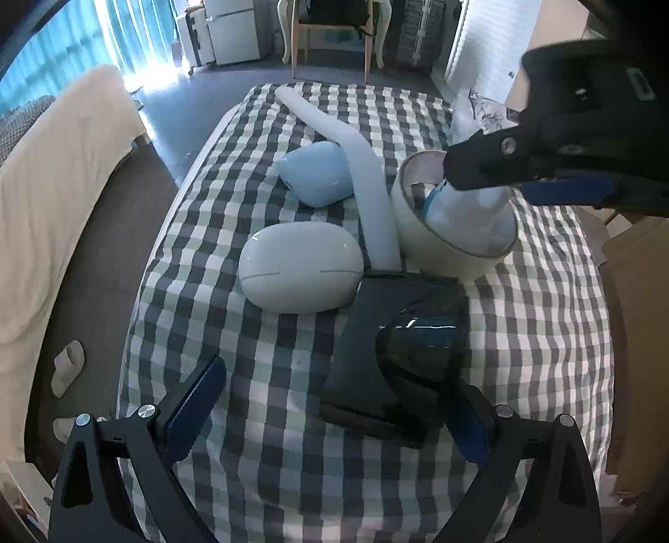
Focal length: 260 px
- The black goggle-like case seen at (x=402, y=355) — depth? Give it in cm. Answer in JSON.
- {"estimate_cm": 8.3}
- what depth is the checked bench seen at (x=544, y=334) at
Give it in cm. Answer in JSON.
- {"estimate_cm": 11.9}
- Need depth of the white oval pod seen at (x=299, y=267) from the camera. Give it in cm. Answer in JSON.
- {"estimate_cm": 11.2}
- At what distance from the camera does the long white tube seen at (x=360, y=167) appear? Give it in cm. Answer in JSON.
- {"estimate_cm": 14.0}
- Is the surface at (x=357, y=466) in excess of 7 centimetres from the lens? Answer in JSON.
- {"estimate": true}
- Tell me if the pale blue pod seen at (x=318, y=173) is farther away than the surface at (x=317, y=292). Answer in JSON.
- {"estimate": true}
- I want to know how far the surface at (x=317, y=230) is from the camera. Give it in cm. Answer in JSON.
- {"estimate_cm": 12.0}
